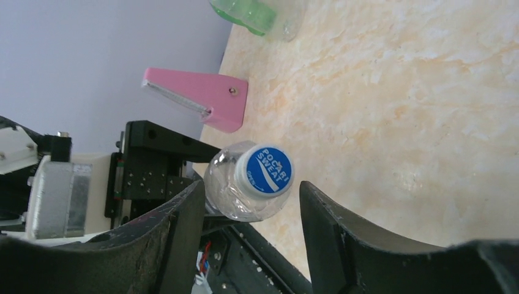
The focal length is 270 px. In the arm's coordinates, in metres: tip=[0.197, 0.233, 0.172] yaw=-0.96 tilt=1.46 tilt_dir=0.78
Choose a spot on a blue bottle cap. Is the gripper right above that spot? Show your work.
Blue bottle cap: pixel (264, 169)
Where the gripper would land: (252, 185)
Offset right in the picture ≈ 0.016 m
Offset up in the picture ≈ 0.002 m
Picture right, in the arm's axes = (cos(yaw), sin(yaw)) = (cos(-0.96), sin(-0.96)) = (0.574, -0.819)
Picture up, in the arm's axes = (-sin(yaw), cos(yaw)) = (0.819, 0.574)
Move = offset right × picture right + offset up × picture up = 0.016 × (0.574, -0.819) + 0.002 × (0.819, 0.574) = (0.011, -0.012) m
New position = tip + move = (0.197, 0.233) + (0.011, -0.012) = (0.208, 0.221) m
Distance to move = √(0.011² + (-0.012)²) = 0.016 m
Lined up (within 0.02 m)? 0.016 < 0.02, so yes
